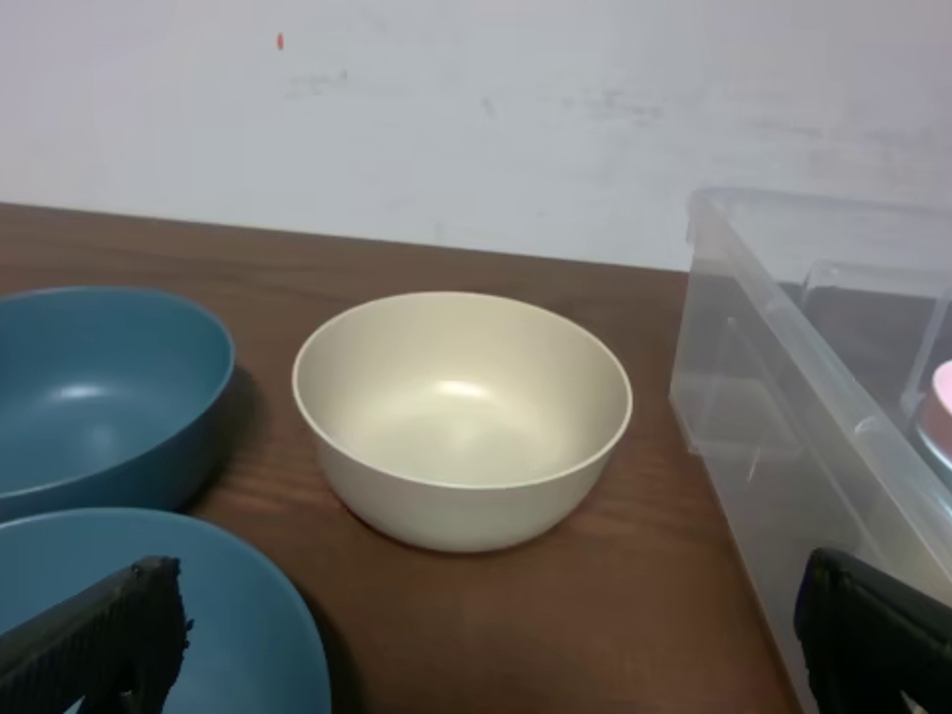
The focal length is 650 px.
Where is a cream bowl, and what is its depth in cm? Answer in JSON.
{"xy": [463, 395], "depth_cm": 39.9}
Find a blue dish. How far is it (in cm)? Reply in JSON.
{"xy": [26, 407], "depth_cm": 35.6}
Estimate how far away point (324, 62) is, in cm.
54.2
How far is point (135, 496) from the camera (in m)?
0.26
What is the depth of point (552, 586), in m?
0.30
